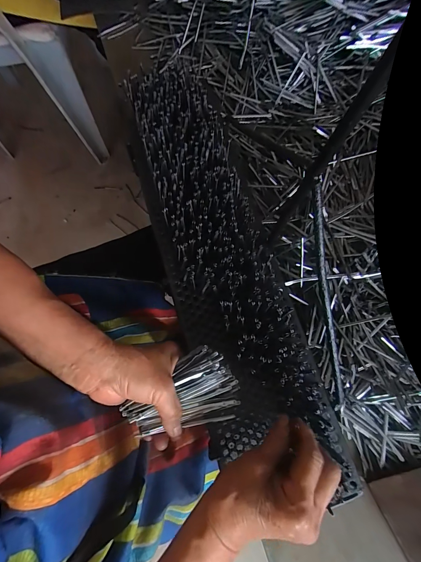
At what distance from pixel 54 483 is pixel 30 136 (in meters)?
1.30

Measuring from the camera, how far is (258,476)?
23.8 cm

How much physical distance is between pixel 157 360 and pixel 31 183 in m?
1.10

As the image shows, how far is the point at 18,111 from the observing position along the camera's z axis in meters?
1.04

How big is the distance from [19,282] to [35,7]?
0.78 meters

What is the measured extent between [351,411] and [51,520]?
0.37m

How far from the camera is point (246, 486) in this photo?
0.24 m

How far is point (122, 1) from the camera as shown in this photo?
57.3cm

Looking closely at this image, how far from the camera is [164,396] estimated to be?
0.894 ft

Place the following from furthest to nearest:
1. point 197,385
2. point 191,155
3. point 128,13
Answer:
1. point 128,13
2. point 191,155
3. point 197,385

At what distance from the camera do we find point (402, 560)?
1.177 feet

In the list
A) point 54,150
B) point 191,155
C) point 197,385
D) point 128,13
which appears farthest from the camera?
point 54,150

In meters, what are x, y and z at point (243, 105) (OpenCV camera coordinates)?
(0.061, -0.326, 0.545)

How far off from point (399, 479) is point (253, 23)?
74.6 cm

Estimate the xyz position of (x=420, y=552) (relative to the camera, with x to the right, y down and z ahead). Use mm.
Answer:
(261, 337, 358)

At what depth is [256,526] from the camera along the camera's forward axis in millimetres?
229

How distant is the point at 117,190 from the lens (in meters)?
1.07

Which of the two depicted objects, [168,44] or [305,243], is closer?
[305,243]

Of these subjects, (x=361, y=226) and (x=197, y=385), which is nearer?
(x=197, y=385)

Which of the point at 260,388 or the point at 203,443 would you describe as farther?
the point at 203,443

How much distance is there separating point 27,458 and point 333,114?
646 millimetres

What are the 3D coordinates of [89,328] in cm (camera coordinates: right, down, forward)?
(-11.4, 4.5, 27.1)

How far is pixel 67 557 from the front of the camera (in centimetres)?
23.5
